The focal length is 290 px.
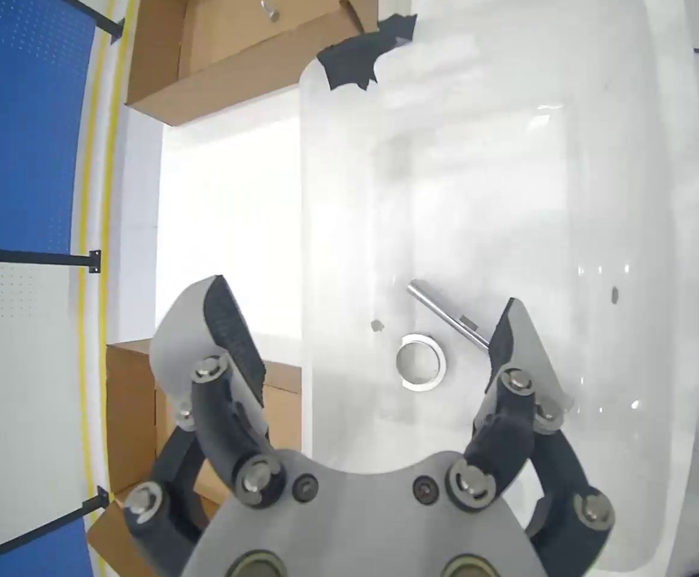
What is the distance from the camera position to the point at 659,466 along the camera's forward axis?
0.172 meters

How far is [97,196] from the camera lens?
1.639m

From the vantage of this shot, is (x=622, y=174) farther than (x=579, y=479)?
Yes

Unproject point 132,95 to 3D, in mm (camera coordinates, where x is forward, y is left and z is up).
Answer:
(367, 287, 254)

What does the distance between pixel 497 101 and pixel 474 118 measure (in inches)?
0.84

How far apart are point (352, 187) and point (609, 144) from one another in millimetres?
207

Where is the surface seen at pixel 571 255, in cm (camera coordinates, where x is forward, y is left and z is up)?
(20.4, -16.5, 2.4)

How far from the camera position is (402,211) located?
26.1cm

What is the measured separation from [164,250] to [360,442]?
1.205 feet

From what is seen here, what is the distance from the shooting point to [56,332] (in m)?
1.564

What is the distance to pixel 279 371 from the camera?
1.030 ft

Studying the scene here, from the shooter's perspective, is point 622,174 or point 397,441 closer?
point 622,174

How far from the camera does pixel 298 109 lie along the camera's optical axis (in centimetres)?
31.0

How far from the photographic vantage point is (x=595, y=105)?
0.194 meters

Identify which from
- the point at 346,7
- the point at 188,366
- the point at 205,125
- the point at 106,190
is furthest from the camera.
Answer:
the point at 106,190

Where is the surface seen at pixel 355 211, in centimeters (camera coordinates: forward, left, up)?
(28.1, -0.6, 7.5)

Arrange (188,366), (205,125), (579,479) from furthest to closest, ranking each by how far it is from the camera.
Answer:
(205,125) > (188,366) > (579,479)

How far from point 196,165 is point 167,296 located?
183 mm

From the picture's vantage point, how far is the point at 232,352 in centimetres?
10.1

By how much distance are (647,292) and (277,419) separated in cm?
34.9

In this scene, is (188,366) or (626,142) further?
(626,142)

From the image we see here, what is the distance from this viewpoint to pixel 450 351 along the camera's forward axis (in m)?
0.242

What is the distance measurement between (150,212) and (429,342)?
5.435 feet
